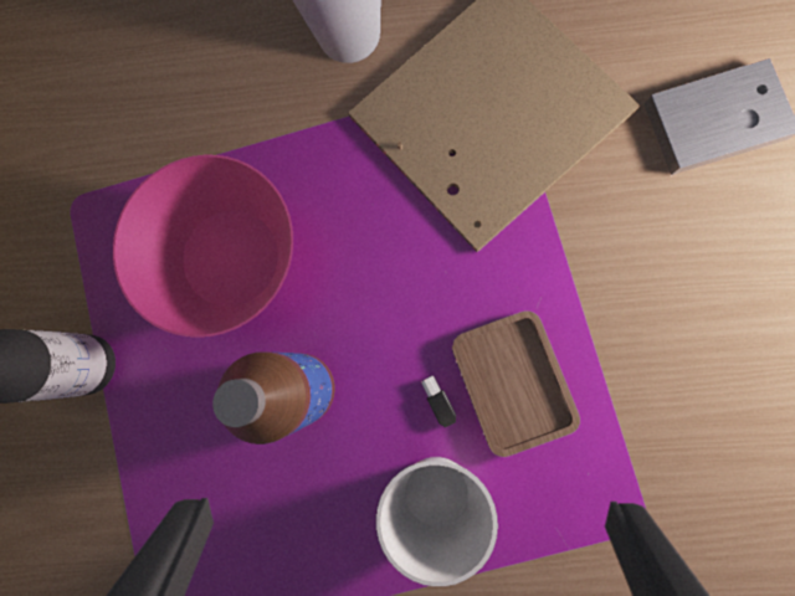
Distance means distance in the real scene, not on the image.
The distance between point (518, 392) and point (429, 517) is 13.6 cm.
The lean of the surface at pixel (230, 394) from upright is 90°.
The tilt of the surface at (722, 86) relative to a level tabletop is 0°.
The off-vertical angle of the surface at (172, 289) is 28°.
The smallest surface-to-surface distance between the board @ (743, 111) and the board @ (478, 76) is 0.9 cm.
